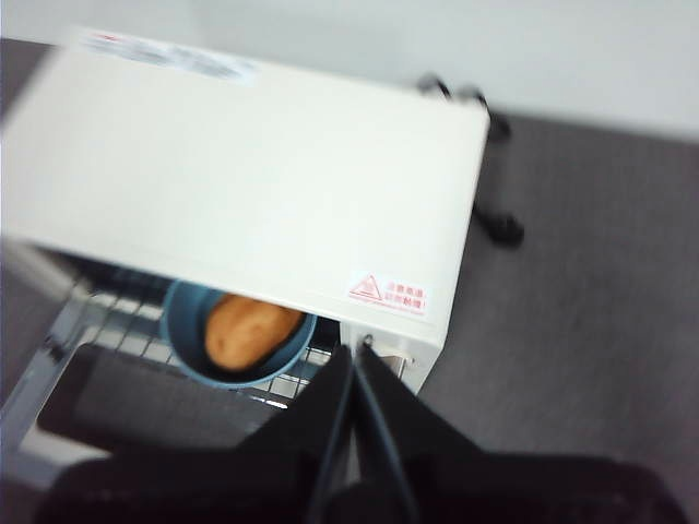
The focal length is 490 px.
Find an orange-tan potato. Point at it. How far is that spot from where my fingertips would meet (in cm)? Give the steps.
Where the fingertips would meet: pixel (357, 355), depth ≈ 13.4 cm
Orange-tan potato: pixel (249, 332), depth ≈ 38.3 cm
Ahead = object depth − fingertip depth = 38.3 − 13.4 = 24.9 cm
Right of the fingertips ≈ -8.5 cm
Down from the fingertips ≈ 3.0 cm
Total distance = √(ahead² + right² + down²) = √(24.9² + (-8.5)² + 3.0²) = 26.5 cm
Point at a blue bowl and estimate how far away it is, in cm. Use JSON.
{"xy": [180, 328], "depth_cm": 38.9}
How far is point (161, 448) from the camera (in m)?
0.468
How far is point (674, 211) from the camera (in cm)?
60.0
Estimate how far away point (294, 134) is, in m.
0.359
